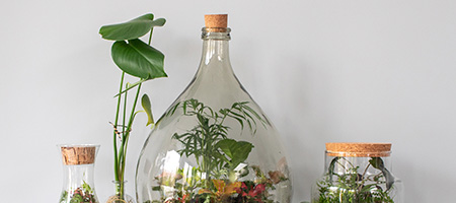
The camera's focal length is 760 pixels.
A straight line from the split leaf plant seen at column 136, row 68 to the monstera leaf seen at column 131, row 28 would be 0.09 metres long.
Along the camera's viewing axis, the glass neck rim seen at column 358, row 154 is 1.75 metres out.
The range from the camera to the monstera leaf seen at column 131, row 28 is 1.81 metres.
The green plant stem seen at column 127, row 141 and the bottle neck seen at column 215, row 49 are 0.35 metres apart.
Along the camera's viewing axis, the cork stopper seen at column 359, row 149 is 1.75 metres out.
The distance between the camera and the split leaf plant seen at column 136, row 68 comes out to 1.82 metres.
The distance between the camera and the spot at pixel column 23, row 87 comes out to 2.17 metres.
